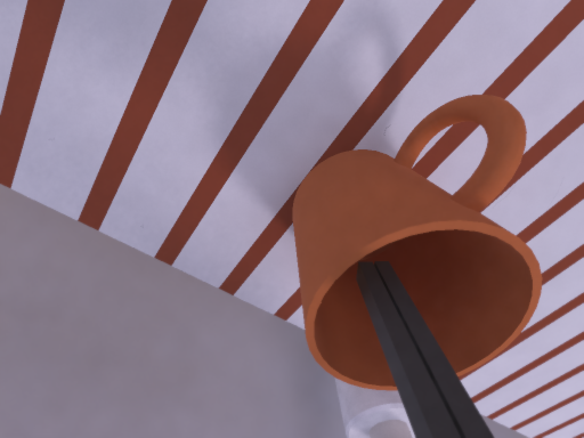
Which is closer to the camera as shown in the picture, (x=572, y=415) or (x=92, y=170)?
(x=92, y=170)

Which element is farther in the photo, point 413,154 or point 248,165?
point 248,165

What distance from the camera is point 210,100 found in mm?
139

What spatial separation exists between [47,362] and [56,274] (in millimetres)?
94

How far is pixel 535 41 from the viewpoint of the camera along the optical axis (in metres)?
0.13

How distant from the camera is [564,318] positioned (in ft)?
0.77

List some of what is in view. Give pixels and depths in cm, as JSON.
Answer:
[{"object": "mug", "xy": [434, 267], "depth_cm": 14.5}]

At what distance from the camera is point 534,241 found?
193mm

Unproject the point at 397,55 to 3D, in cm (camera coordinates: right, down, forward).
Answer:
(5.4, -8.4, 13.4)

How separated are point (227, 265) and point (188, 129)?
0.10m

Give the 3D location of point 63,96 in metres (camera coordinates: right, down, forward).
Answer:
(-0.119, -0.064, 0.135)

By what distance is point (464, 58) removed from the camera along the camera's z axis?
13.6 centimetres

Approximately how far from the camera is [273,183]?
16.2cm

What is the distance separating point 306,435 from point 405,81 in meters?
0.38

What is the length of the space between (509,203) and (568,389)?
280 millimetres

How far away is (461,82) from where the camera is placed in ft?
0.46

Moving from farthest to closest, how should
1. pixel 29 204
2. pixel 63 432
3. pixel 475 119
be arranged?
pixel 29 204 > pixel 63 432 > pixel 475 119

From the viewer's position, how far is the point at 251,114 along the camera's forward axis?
14.4cm
